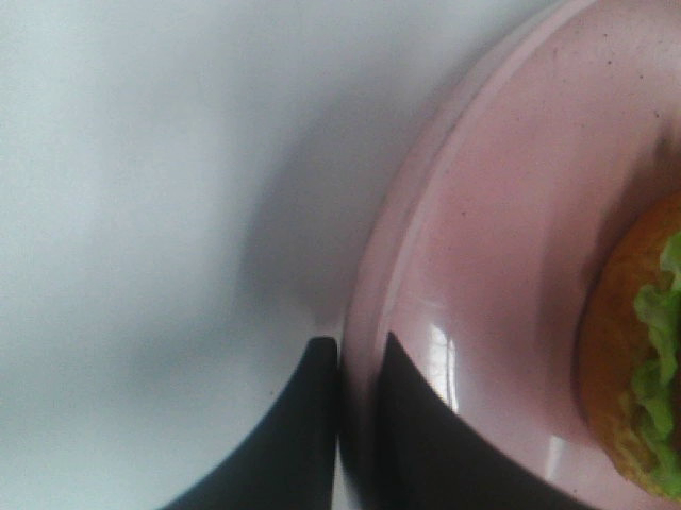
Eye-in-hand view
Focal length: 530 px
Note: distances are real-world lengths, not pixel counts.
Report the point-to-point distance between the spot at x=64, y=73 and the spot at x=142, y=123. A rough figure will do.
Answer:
2 cm
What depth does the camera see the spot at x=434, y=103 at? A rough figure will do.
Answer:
15 cm
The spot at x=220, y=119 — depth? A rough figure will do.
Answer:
13 cm
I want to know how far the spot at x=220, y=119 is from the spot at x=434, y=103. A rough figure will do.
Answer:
6 cm
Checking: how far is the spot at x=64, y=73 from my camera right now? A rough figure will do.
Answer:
11 cm
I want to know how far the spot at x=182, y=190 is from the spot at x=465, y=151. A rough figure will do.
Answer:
7 cm
